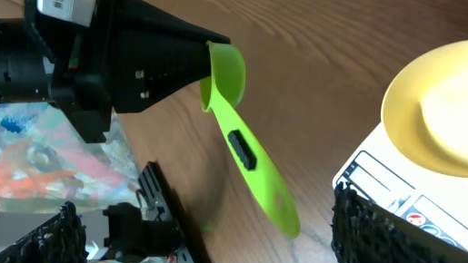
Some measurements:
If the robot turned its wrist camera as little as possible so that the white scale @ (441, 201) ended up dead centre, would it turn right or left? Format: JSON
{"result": "right"}
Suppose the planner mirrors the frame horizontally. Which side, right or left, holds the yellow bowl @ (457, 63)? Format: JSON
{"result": "left"}
